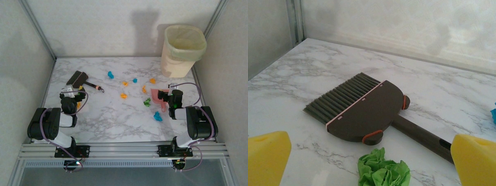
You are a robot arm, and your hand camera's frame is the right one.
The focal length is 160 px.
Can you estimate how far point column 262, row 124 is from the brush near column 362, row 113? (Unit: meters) 0.140 m
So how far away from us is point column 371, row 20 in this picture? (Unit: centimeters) 43.4 cm
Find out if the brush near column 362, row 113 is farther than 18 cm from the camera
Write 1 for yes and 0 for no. 1
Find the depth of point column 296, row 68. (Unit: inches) 13.2 in
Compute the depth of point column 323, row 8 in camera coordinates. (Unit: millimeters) 436 mm
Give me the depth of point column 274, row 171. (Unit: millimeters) 83 mm
